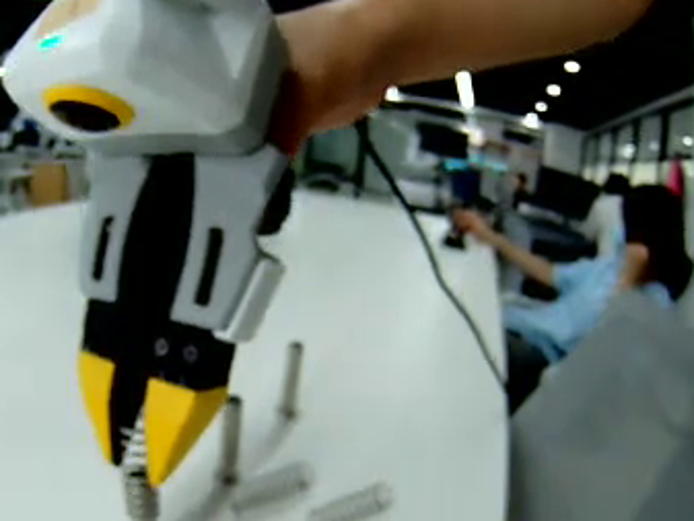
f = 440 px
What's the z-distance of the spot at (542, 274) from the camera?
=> About 1266 millimeters from the camera.
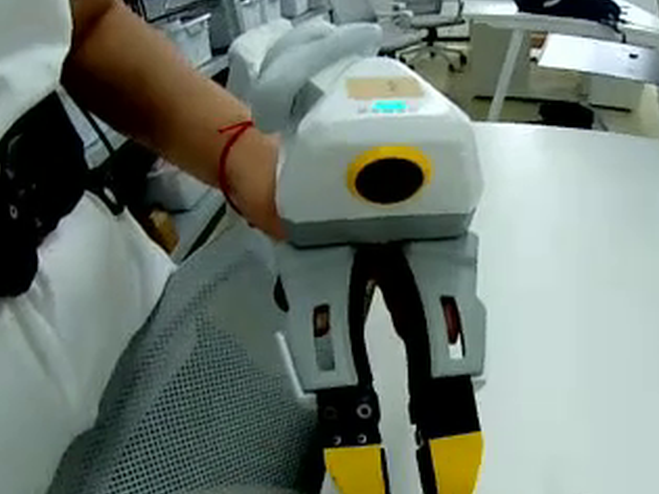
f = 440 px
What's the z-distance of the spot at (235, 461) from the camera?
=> About 284 millimeters from the camera.
